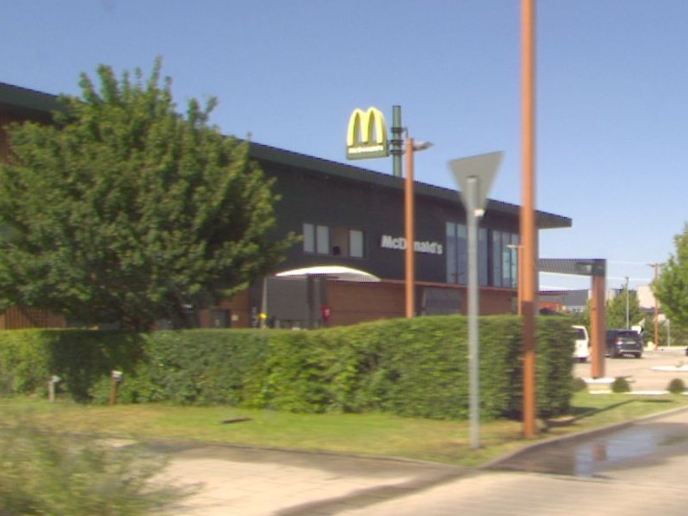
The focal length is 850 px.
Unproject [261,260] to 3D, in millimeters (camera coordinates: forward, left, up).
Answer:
(18122, 1579, -71)

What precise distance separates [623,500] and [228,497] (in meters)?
3.56

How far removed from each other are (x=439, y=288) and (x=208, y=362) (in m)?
35.9

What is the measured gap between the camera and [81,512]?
7.45 metres

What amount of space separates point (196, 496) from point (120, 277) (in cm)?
951

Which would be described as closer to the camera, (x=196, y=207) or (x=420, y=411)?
(x=420, y=411)

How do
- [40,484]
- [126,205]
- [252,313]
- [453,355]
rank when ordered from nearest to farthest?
[40,484] → [453,355] → [126,205] → [252,313]

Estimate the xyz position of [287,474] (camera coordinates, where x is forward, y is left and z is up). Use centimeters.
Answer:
(890, 57, -213)

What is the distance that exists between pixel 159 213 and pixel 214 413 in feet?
12.8

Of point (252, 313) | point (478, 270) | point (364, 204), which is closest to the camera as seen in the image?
point (478, 270)

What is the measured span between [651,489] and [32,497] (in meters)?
5.14

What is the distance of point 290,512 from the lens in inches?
282

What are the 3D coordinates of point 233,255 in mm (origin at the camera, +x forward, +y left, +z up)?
(17908, 2096, 3)

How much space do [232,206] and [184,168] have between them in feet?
4.20

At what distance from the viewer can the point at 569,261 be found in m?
21.4

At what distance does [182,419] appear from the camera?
14.2 metres

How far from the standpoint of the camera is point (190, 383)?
16.9 meters

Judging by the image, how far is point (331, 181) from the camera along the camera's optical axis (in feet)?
146

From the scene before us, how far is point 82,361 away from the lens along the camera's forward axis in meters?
18.7

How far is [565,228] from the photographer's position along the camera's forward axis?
201 ft

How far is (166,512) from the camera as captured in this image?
7513mm

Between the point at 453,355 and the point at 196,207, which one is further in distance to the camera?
the point at 196,207

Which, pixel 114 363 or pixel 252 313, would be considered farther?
pixel 252 313
